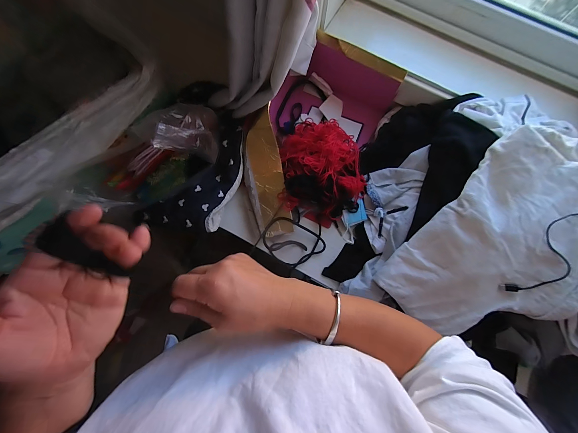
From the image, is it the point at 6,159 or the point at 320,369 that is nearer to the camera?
the point at 320,369

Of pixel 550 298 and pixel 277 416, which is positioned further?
pixel 550 298

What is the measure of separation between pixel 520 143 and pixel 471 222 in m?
0.133

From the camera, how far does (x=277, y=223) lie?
0.540 m

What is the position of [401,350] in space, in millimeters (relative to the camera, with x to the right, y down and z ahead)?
(118, 141, 270)

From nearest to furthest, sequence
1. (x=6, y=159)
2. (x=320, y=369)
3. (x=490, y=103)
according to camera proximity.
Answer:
(x=320, y=369), (x=6, y=159), (x=490, y=103)

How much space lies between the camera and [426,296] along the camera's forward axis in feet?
1.391

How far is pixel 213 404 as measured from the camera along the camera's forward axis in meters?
0.222

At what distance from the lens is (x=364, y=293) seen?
0.467m

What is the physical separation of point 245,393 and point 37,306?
0.177 metres

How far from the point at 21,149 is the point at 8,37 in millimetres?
337

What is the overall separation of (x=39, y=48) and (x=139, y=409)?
737 millimetres

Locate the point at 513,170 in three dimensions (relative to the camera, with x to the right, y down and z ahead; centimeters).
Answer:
(32.9, -6.7, 37.7)

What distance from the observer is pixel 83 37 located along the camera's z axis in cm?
57.4

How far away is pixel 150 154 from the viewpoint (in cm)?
49.9

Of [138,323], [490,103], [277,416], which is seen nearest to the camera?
[277,416]

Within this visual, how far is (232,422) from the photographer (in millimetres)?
205

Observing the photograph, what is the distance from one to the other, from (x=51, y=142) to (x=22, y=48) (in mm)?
322

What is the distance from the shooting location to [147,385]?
9.75 inches

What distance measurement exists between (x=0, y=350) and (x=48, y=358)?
3.2 centimetres

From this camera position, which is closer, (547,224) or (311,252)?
(547,224)

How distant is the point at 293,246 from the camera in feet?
1.778

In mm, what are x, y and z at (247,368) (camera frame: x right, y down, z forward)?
(-42, 154, 260)
